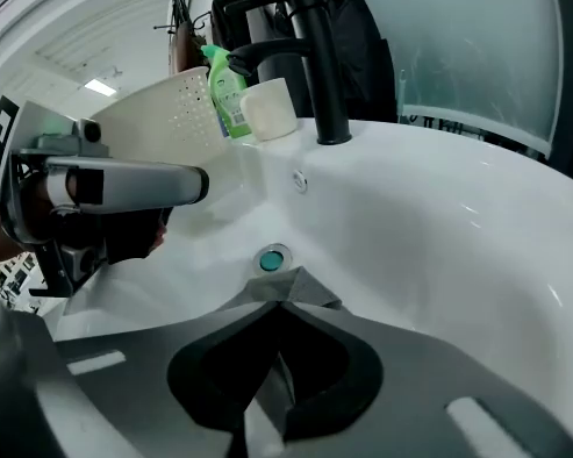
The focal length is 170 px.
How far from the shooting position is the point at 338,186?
0.529 feet

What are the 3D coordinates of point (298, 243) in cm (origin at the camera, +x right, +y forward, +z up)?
(1.7, 25.7, -2.1)

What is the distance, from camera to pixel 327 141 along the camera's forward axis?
19.7 cm

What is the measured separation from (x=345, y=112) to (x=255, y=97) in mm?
141

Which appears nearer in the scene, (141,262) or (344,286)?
(344,286)

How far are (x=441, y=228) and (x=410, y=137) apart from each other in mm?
119

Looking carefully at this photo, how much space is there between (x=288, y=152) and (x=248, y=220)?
0.502ft

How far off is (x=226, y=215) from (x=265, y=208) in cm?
8.6

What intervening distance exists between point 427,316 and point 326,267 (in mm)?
121

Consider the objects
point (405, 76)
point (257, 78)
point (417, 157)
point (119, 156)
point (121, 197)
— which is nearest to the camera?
point (121, 197)

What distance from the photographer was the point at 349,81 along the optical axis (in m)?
0.309

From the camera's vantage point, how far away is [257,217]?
1.055 feet

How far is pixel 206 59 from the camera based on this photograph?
60.6 centimetres

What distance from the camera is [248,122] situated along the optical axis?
0.850ft

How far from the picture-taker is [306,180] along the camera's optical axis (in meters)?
0.202

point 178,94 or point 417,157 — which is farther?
point 178,94

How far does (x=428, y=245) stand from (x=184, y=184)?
15.9 centimetres

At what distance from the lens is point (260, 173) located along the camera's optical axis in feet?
1.026

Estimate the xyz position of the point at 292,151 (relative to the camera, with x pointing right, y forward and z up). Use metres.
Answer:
(0.008, 0.222, 0.103)

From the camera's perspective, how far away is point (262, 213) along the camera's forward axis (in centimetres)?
32.6

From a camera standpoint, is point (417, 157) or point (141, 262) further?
point (141, 262)

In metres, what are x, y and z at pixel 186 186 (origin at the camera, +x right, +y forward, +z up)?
(-0.057, 0.091, 0.024)

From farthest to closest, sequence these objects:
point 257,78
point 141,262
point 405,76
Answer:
point 257,78, point 405,76, point 141,262
